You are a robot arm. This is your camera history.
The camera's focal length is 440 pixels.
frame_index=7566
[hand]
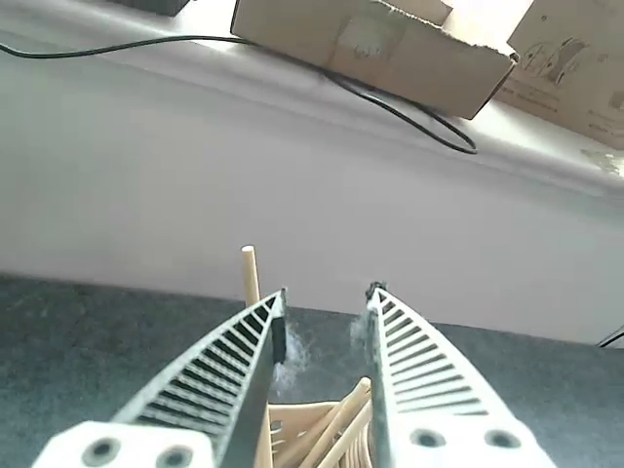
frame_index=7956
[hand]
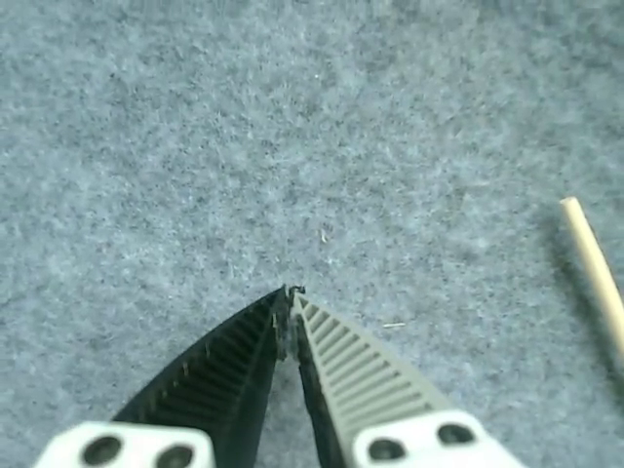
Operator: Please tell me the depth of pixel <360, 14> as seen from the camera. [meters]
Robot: ~0.119 metres
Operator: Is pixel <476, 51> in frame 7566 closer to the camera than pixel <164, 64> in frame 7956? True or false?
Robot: false
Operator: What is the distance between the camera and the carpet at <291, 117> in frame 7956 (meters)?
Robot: ~0.124 metres
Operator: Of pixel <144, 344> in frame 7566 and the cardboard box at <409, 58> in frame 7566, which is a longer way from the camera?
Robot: pixel <144, 344> in frame 7566
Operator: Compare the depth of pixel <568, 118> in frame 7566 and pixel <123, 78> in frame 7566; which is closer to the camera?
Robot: pixel <123, 78> in frame 7566
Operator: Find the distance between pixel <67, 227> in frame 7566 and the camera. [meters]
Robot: ~0.388 metres
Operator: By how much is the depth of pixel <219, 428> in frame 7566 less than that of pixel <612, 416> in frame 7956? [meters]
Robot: 0.052 metres
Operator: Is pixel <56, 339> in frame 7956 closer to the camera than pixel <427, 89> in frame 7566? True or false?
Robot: true
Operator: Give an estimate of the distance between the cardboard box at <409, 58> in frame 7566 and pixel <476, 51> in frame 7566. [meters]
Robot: ~0.042 metres
